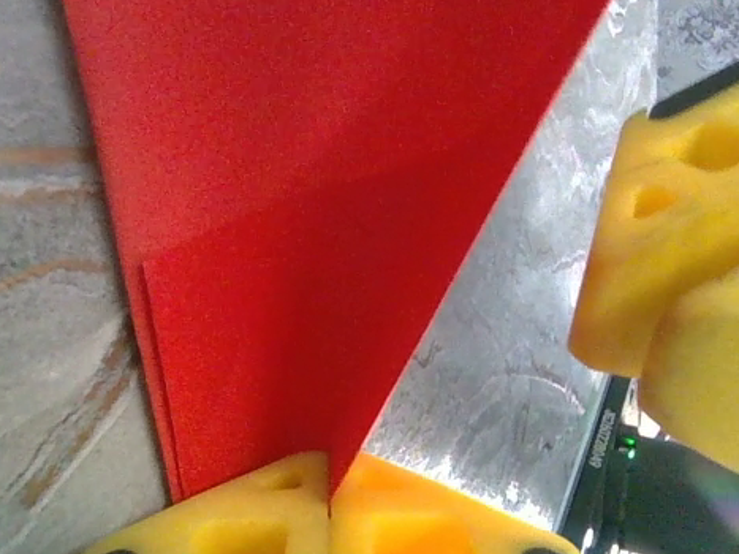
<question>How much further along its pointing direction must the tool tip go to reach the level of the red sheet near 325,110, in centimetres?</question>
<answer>1.7 cm</answer>
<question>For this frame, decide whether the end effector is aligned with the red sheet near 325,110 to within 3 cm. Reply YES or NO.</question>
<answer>NO</answer>
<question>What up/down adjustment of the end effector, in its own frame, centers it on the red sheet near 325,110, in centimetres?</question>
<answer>5.3 cm up</answer>
